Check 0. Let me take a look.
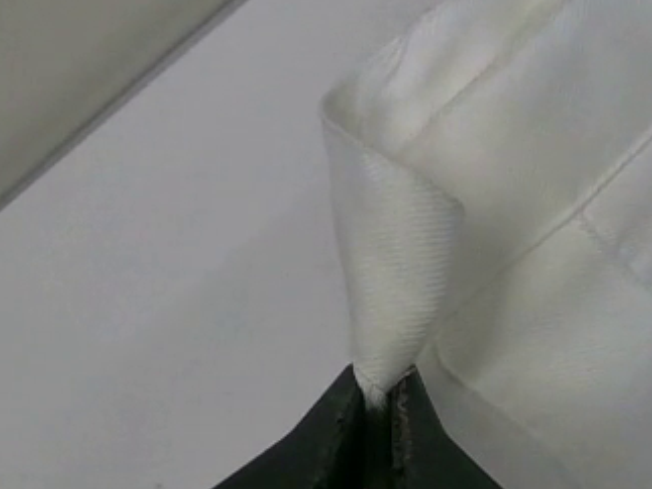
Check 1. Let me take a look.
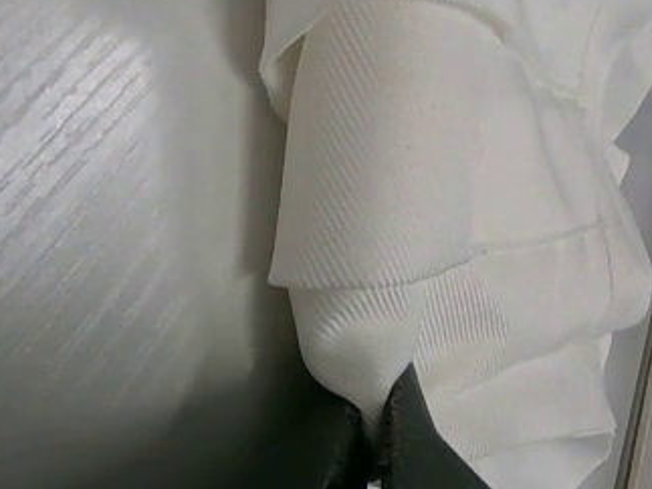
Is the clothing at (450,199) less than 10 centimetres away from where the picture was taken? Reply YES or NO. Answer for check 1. NO
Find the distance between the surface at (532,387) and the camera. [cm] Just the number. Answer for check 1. 17.8
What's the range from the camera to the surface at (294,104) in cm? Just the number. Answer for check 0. 58.5
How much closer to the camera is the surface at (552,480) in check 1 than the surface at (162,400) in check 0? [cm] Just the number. 34.5
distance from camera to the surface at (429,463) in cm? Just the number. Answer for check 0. 9.4
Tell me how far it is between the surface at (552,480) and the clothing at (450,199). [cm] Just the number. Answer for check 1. 11.1
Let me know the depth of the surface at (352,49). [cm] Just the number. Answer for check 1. 12.0
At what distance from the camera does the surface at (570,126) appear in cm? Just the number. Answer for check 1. 18.1
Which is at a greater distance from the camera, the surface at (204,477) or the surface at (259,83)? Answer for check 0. surface at (259,83)
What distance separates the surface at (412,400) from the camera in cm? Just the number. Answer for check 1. 11.9
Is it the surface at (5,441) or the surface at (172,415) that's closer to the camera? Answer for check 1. surface at (5,441)
